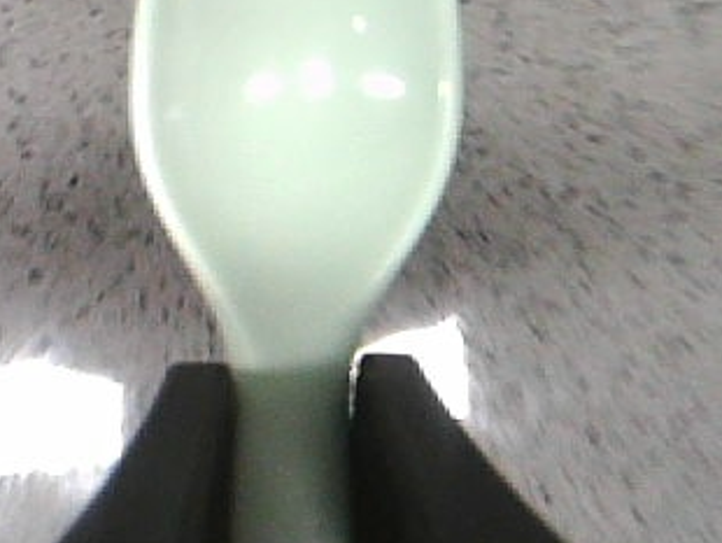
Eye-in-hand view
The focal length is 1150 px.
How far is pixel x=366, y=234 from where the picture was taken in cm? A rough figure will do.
11
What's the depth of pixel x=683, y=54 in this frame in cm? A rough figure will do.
23
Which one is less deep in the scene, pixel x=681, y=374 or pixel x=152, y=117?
pixel x=152, y=117
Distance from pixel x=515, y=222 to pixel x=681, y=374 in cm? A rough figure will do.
4
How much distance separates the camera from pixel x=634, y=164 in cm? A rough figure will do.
23
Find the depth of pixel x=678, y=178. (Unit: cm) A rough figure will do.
23
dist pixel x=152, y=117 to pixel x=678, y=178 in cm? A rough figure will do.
15
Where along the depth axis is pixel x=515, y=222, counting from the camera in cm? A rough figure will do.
23
